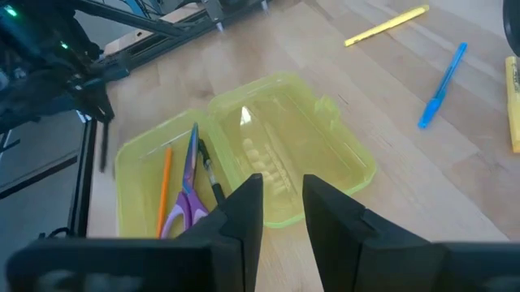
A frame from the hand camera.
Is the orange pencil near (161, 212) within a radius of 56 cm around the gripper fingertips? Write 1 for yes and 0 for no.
1

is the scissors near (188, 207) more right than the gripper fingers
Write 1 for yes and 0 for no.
0

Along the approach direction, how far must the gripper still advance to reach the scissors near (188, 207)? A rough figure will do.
Around 17 cm.

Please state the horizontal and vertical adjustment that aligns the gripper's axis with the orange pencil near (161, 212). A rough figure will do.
Left by 13 cm; down by 14 cm.

